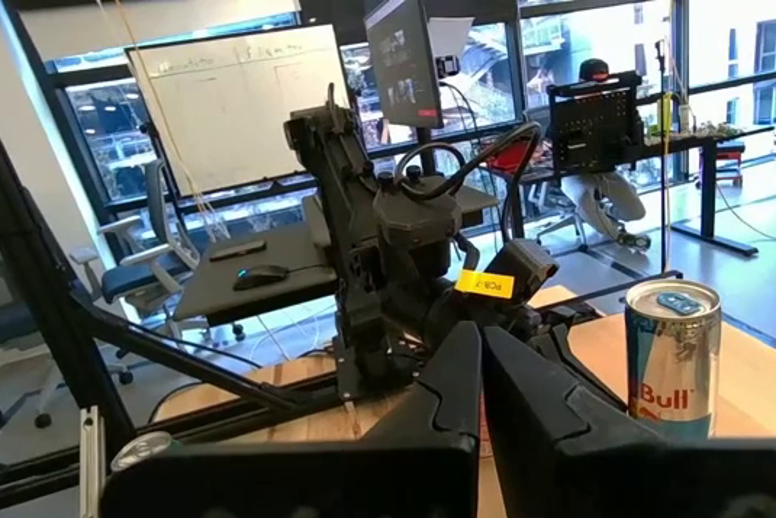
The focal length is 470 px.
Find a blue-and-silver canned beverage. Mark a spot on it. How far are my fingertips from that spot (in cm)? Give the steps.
Where the fingertips would meet: at (491, 340), depth ≈ 10.9 cm
Blue-and-silver canned beverage: at (673, 305), depth ≈ 27.8 cm
Forward = object depth - fingertip depth = 27.8 - 10.9 = 16.9 cm
Right of the fingertips ≈ 12.5 cm
Down from the fingertips ≈ 0.8 cm
Distance = √(forward² + right² + down²) = √(16.9² + 12.5² + 0.8²) = 21.0 cm
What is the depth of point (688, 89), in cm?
387.8
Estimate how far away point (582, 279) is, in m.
2.898
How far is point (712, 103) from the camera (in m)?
3.983
